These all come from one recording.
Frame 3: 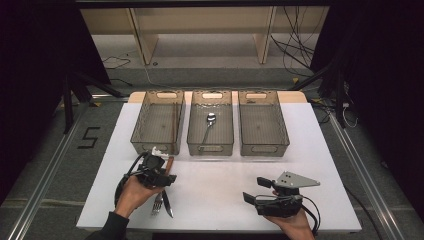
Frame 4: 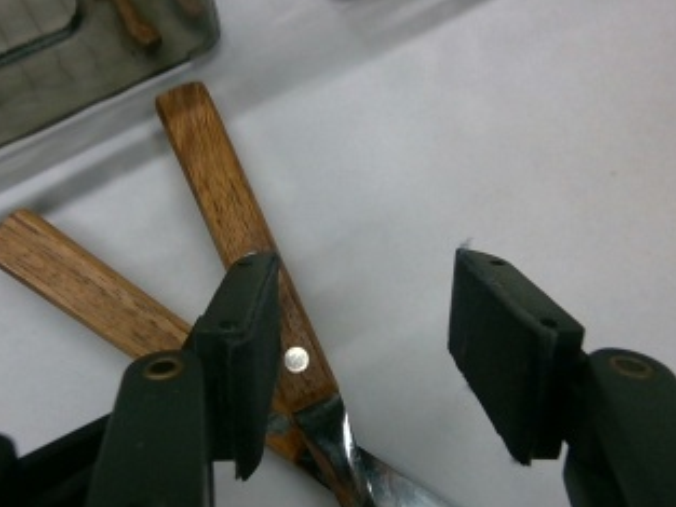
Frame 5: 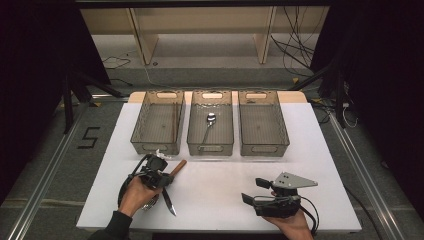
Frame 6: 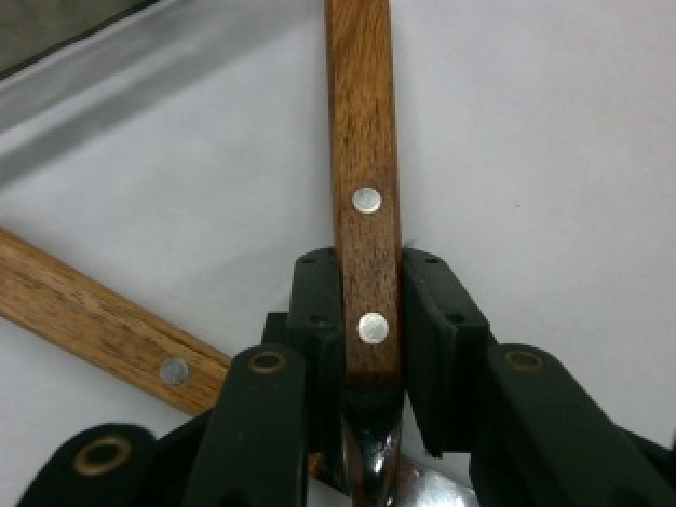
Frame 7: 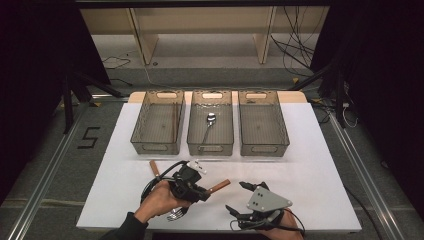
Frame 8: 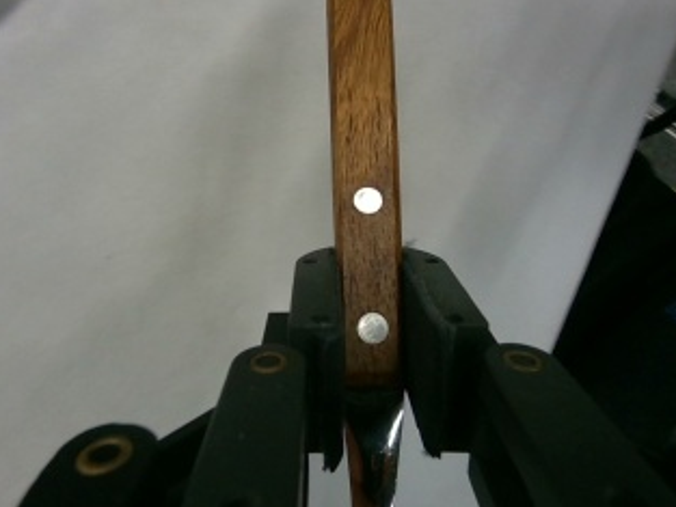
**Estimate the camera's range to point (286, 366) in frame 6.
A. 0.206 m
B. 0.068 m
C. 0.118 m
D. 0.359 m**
B

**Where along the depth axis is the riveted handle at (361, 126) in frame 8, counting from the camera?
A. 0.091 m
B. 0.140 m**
A

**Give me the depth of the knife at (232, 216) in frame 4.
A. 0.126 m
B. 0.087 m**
A

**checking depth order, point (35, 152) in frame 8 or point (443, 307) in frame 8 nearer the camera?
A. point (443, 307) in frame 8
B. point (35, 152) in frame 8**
A

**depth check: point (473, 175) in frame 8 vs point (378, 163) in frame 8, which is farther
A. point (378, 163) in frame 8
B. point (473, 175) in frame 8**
B

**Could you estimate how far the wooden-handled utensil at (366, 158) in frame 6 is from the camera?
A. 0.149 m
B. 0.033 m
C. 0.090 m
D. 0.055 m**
C

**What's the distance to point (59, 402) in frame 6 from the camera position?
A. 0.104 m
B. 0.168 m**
A

